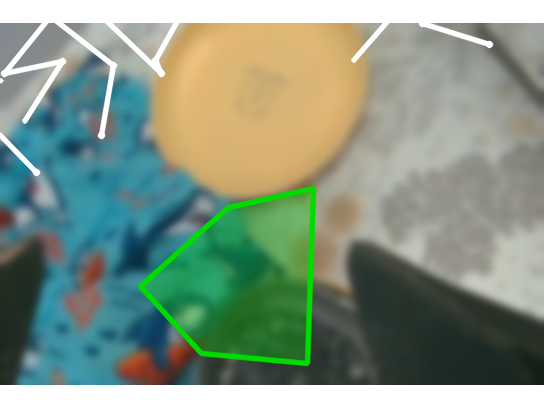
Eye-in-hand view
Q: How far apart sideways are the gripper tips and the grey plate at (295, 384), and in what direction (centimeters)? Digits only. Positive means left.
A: -7.2
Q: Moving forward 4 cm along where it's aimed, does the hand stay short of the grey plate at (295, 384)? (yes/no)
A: yes
